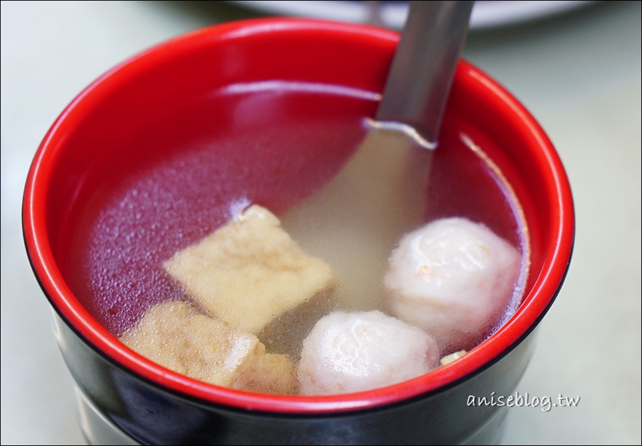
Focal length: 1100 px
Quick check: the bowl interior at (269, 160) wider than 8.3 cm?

yes

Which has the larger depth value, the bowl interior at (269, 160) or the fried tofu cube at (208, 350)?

The bowl interior is more distant.

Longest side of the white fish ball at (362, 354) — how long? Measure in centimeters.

I'd say 2.6 cm.

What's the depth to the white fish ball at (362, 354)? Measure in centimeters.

The white fish ball at (362, 354) sits about 20.3 cm away.

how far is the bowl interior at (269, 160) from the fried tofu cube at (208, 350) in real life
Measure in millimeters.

About 58 mm, straight-line.

